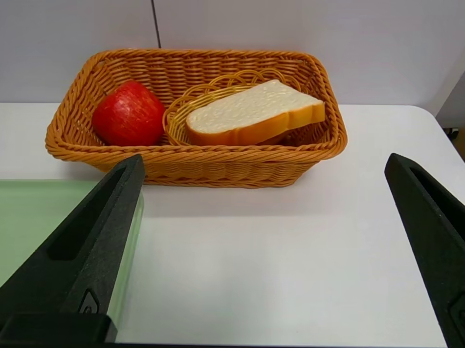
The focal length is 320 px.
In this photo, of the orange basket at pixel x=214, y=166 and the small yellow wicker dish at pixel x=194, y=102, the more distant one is the small yellow wicker dish.
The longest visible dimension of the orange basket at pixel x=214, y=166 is 296 millimeters.
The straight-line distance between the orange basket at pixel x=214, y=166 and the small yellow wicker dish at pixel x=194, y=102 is 107 millimeters.
